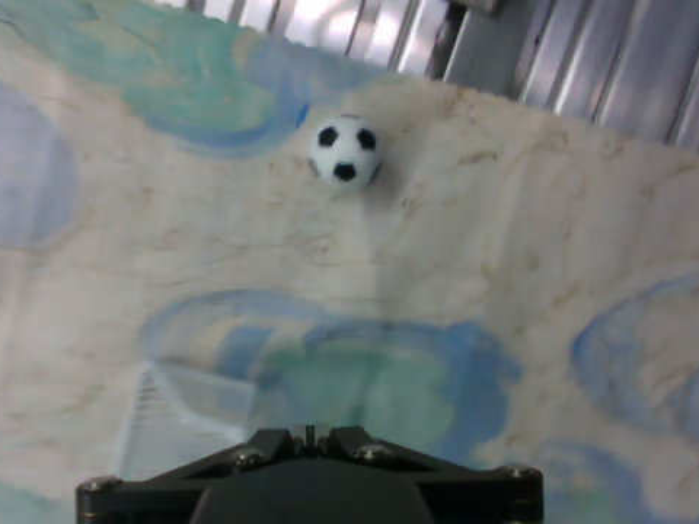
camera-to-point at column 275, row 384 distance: 332 mm
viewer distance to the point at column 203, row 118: 314 mm
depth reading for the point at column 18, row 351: 321 mm
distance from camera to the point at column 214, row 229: 321 mm
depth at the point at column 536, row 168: 327 mm
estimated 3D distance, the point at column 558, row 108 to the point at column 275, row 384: 195 mm
